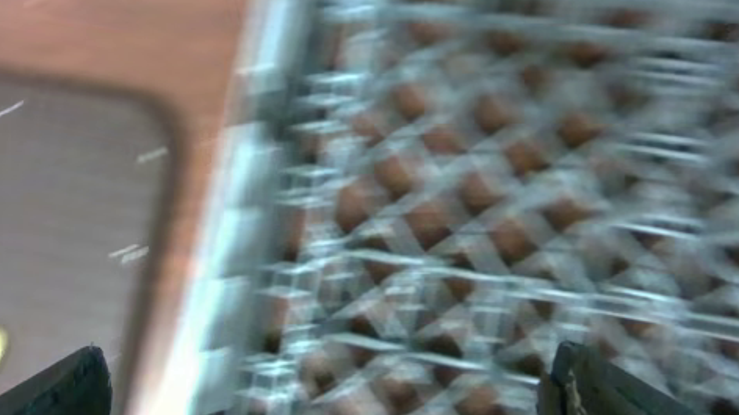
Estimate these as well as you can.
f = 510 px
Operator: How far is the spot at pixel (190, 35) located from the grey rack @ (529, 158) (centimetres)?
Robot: It comes to 26.1 cm.
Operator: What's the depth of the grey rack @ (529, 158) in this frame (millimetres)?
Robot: Maybe 342 mm.
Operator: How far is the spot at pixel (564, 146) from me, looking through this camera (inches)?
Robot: It's roughly 13.4 in from the lens.
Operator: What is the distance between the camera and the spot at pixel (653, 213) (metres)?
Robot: That's 0.328 m.
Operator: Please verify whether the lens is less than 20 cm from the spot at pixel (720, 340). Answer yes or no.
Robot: no
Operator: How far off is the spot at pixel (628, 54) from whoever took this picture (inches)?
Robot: That's 13.5 in.
